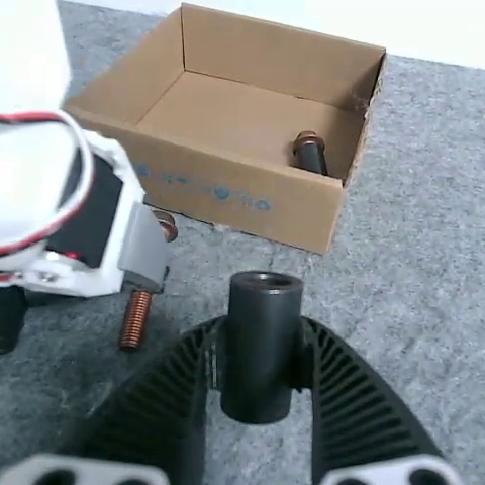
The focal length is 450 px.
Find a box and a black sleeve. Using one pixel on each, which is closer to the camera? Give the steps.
Box: at (254, 197), depth ≈ 23.1 cm
Black sleeve: at (261, 338), depth ≈ 11.6 cm
Compare the depths: 11.6 < 23.1
Closer to the camera: black sleeve
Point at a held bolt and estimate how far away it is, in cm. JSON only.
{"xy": [138, 316], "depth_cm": 20.8}
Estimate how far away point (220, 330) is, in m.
0.119
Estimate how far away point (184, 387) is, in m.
0.095
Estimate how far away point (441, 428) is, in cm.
19.3
